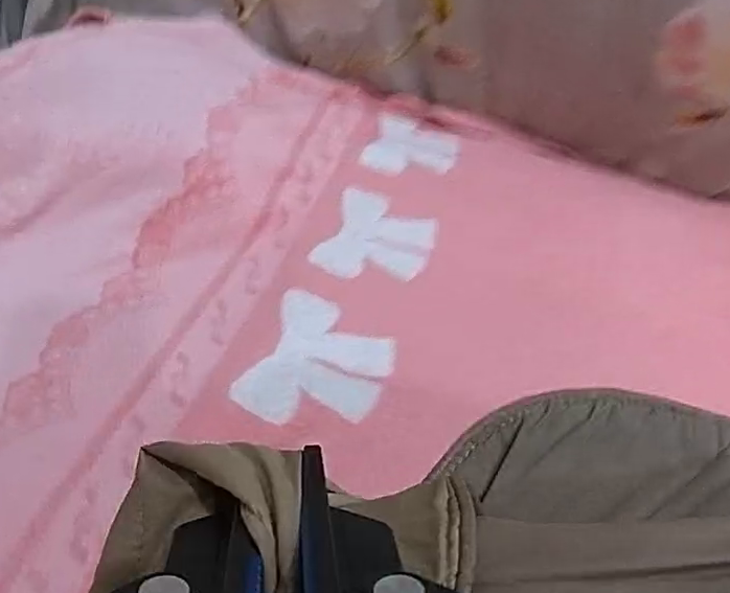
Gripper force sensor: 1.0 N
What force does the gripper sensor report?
The gripper sensor reports a force of 1.0 N.

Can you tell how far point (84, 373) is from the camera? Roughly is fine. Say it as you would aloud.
three hundred seventy-seven millimetres

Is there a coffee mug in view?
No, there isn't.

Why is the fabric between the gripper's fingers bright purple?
The fabric between the gripper's fingers is not bright purple but khaki brown.

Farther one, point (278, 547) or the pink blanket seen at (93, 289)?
the pink blanket seen at (93, 289)

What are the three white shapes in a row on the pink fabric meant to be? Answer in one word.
Bows

